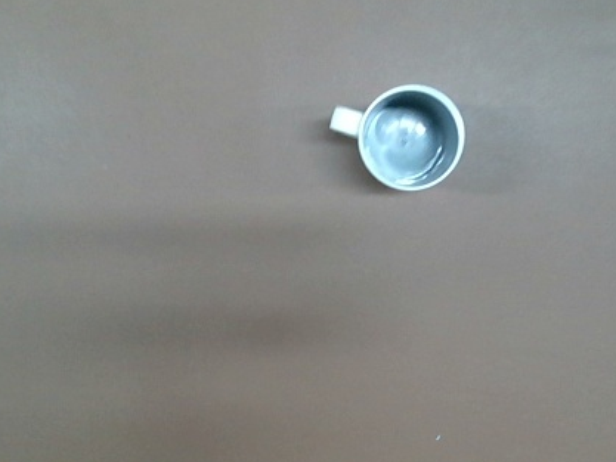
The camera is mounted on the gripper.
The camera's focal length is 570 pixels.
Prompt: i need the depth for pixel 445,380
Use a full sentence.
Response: In camera coordinates, pixel 445,380 has a depth of 0.574 m.

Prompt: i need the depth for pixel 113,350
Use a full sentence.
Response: In camera coordinates, pixel 113,350 has a depth of 0.609 m.

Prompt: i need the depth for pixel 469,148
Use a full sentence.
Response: In camera coordinates, pixel 469,148 has a depth of 0.542 m.

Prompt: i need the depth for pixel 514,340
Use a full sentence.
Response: In camera coordinates, pixel 514,340 has a depth of 0.561 m.

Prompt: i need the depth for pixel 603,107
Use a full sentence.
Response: In camera coordinates, pixel 603,107 has a depth of 0.522 m.

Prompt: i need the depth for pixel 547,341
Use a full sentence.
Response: In camera coordinates, pixel 547,341 has a depth of 0.557 m.

